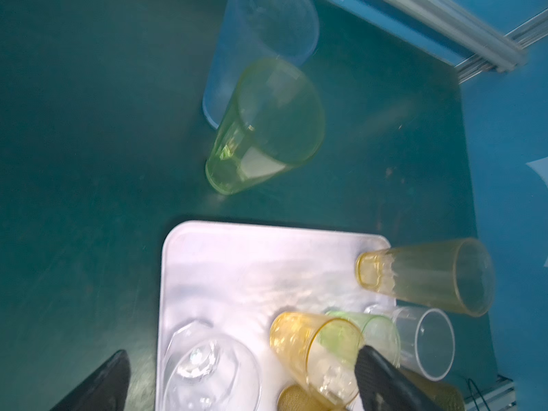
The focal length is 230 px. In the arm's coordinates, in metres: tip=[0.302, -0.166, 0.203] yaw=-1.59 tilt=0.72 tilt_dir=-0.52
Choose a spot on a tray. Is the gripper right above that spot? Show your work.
Tray: pixel (240, 273)
Spot straight below the gripper: (174, 298)
Gap right in the picture ≈ 0.082 m
Gap up in the picture ≈ 0.025 m
Picture right, in the arm's axes = (cos(yaw), sin(yaw)) = (cos(-1.59), sin(-1.59)) = (-0.019, -1.000)
Picture up, in the arm's axes = (-sin(yaw), cos(yaw)) = (1.000, -0.019)
Move = gap right · picture right + gap up · picture up = 0.082 · (-0.019, -1.000) + 0.025 · (1.000, -0.019) = (0.023, -0.082) m
Goal = tip + move = (0.302, -0.166) + (0.023, -0.082) = (0.325, -0.248) m
Length of the move = √(0.023² + (-0.082)²) = 0.085 m
Lined up (within 0.02 m)? 0.085 ≥ 0.02, so no
